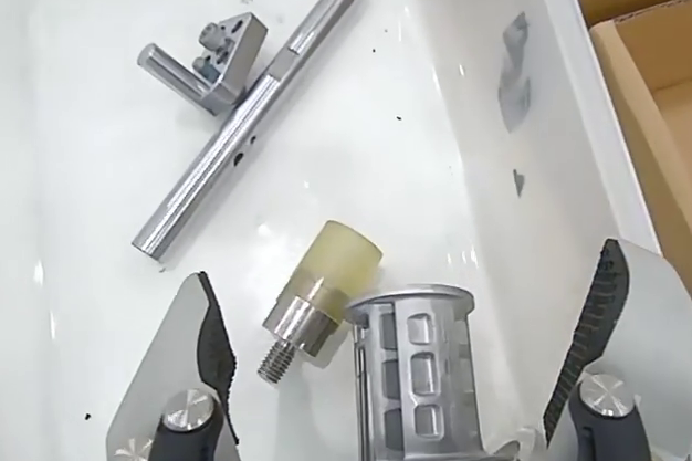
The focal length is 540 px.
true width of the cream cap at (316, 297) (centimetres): 2.3
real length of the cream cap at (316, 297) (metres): 0.063
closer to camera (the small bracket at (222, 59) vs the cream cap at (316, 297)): cream cap
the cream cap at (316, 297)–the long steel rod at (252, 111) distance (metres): 0.087
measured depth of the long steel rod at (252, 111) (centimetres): 21.9
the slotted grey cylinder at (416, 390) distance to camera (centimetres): 16.1
